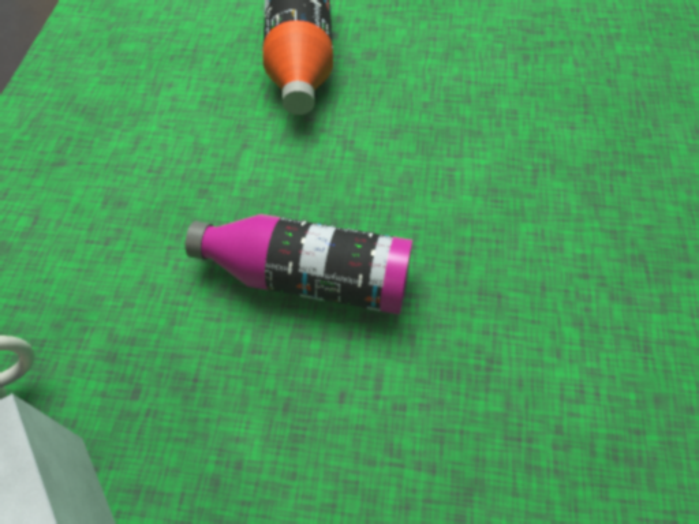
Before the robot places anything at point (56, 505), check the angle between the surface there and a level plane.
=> 89 degrees
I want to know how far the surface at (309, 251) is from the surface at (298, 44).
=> 22.6 cm
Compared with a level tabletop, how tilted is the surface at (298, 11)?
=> 6 degrees
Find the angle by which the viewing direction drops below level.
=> 59 degrees
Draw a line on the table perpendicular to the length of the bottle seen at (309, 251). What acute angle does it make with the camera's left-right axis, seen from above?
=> 75 degrees
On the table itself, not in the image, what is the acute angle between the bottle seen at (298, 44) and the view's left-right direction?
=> 87 degrees
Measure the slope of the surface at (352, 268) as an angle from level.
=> 31 degrees
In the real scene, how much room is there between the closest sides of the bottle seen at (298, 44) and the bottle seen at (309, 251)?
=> 13.0 cm
